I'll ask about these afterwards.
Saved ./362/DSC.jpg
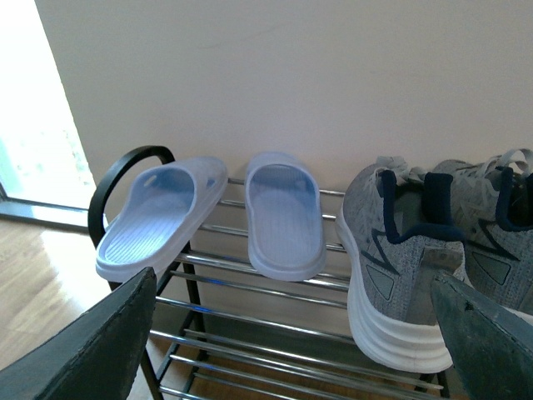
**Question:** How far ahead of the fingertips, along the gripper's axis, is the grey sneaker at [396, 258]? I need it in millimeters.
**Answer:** Roughly 100 mm.

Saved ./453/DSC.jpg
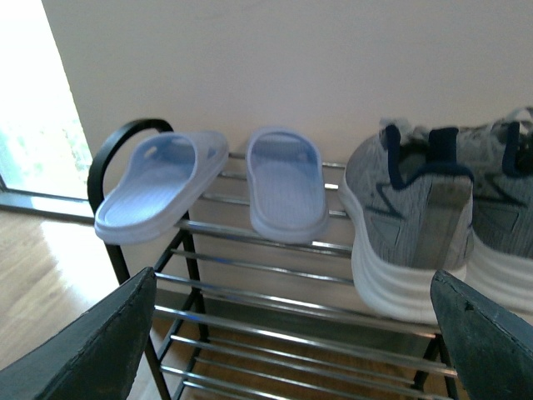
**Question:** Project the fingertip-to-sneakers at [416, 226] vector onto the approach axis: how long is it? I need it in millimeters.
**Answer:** Roughly 109 mm.

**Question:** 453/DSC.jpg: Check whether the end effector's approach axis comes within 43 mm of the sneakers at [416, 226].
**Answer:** No.

